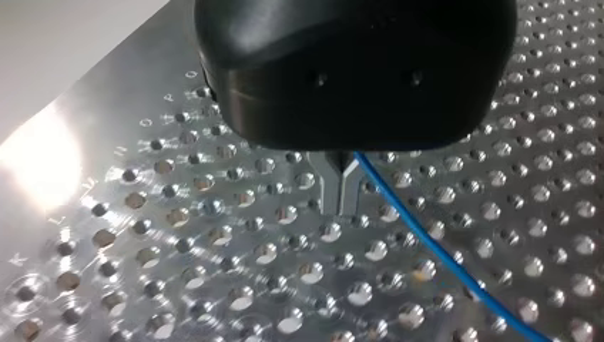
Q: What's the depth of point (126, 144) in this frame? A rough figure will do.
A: It's 0.20 meters away.
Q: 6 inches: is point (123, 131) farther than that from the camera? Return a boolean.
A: True
